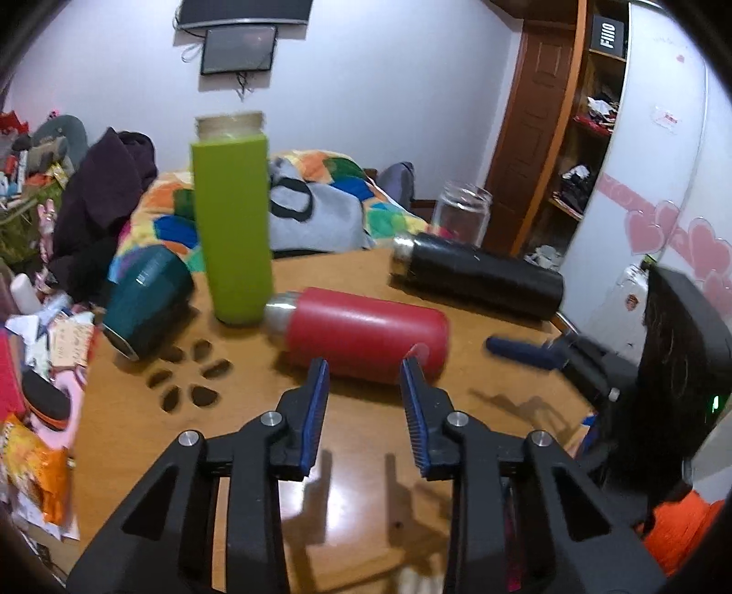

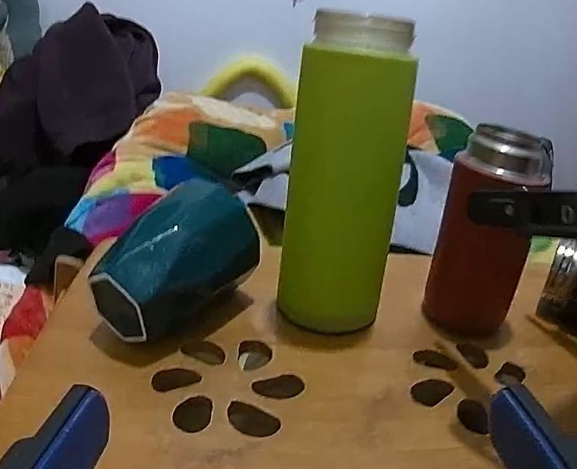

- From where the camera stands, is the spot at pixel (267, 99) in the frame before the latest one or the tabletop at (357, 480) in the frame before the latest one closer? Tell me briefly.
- Looks like the tabletop at (357, 480) in the frame before the latest one.
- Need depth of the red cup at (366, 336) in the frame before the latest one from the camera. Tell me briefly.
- 7 in, roughly.
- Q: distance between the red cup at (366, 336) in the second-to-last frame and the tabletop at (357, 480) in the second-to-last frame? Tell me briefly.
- About 4 in apart.
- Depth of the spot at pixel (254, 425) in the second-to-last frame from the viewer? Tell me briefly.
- Maybe 3 in.
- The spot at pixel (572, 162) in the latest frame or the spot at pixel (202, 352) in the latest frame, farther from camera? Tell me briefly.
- The spot at pixel (572, 162) in the latest frame is further.
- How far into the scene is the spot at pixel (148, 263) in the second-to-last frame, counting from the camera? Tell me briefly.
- Roughly 7 in.
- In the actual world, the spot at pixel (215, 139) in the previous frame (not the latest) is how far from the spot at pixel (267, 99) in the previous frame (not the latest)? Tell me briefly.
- About 63 in apart.
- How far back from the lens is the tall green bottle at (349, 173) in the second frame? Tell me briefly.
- 9 in.
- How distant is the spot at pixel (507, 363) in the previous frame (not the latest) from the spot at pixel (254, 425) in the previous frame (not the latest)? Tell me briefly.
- Roughly 9 in in a straight line.
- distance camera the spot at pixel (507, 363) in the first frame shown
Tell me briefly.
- 10 in, roughly.
